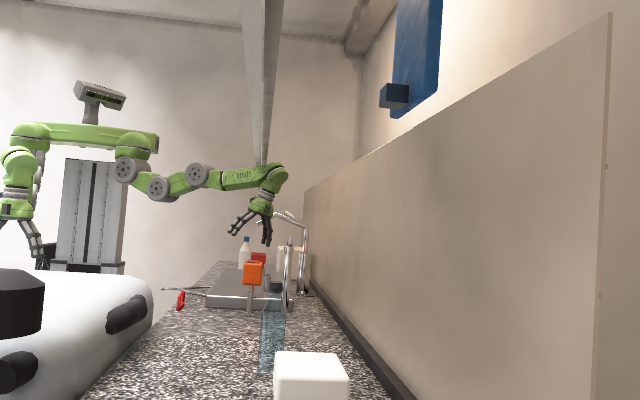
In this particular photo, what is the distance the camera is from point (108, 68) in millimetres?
3465

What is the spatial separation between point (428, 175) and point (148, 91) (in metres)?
3.100

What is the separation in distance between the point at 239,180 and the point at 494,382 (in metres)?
1.281

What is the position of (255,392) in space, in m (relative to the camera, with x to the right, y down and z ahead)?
(-0.126, 0.375, 0.907)

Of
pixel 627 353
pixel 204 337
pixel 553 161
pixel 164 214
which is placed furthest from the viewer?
pixel 164 214

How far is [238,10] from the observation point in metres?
3.303

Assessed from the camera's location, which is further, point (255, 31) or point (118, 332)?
point (118, 332)

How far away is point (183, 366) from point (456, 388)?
0.609m

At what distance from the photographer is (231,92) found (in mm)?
3573

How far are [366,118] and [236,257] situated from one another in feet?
4.692

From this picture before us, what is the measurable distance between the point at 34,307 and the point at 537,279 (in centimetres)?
69.9

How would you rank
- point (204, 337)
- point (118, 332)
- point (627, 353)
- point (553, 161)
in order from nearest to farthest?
point (553, 161) → point (627, 353) → point (118, 332) → point (204, 337)

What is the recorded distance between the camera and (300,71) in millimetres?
3647

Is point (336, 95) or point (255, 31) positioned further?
point (336, 95)

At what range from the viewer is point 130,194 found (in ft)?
11.325

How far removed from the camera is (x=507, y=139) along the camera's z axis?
60.9cm

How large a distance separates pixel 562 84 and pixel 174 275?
333.0 cm

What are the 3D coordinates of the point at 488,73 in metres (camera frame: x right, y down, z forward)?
(0.565, -0.424, 1.560)

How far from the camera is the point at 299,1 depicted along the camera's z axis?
309.7 cm

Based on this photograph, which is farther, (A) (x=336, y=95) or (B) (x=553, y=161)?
(A) (x=336, y=95)

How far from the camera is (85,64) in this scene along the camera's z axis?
11.305ft

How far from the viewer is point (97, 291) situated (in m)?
1.096

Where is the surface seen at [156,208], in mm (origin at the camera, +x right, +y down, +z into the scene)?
(-1219, 63, 3472)
